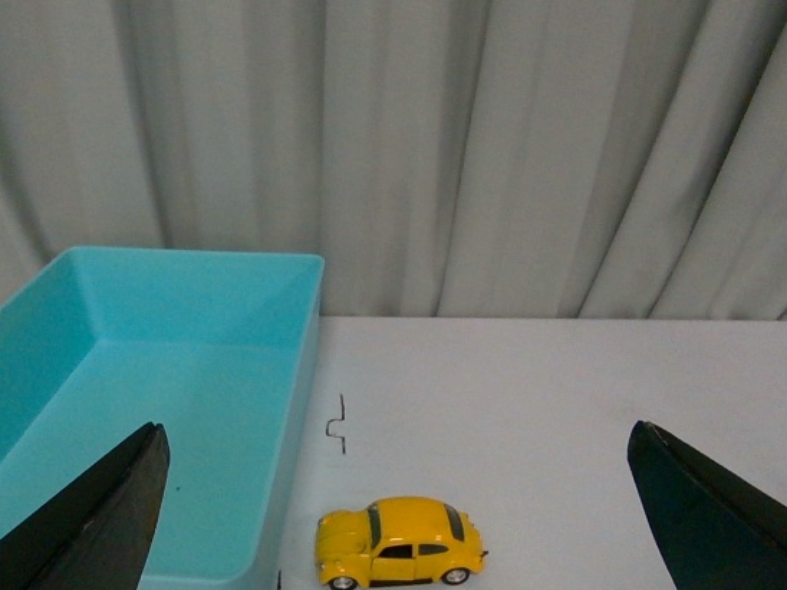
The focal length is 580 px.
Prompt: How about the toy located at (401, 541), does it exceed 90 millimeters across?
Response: no

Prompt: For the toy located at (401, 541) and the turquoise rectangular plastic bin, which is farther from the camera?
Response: turquoise rectangular plastic bin

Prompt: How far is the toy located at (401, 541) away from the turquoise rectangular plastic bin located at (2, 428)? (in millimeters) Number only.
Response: 311

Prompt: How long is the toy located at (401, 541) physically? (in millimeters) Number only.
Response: 101

